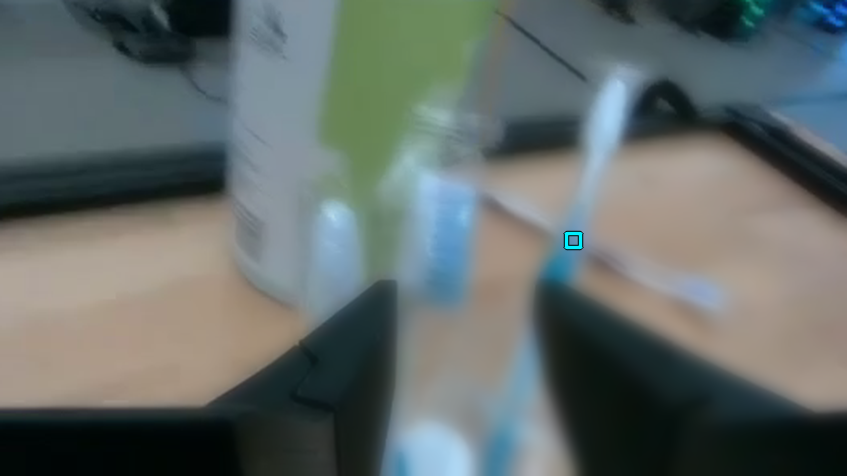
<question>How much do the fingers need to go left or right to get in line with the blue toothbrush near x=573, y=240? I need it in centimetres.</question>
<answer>5.6 to the right</answer>
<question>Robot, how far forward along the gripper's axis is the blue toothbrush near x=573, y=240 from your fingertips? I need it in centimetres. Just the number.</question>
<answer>10.5</answer>
